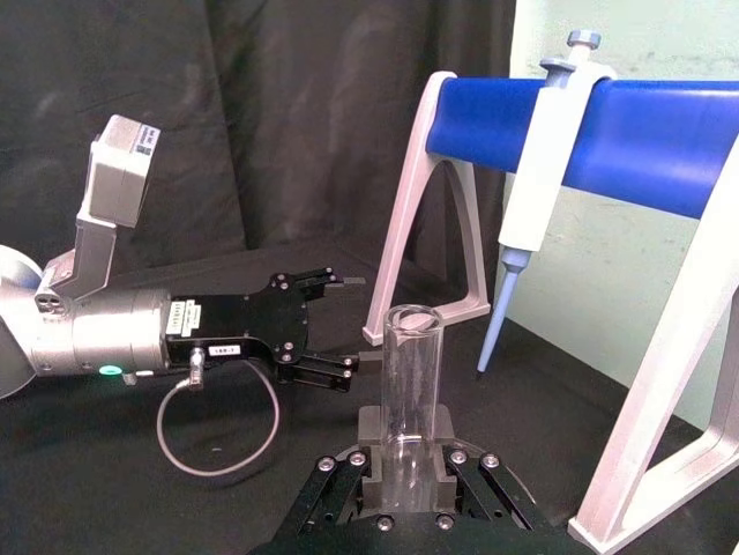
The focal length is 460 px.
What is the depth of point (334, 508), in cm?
12.3
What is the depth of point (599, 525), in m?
0.279
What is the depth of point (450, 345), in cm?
52.0
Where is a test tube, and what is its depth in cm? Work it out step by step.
Position in the image: (401, 428)
Edges: (381, 407), (434, 409)
Size in pixels = √((434 - 381)² + (409 - 407)²) = 53 px
True size ≈ 1.6 cm
Distance from the camera = focal length × true size / size in pixels = 460 × 1.6 / 53 = 13.9 cm
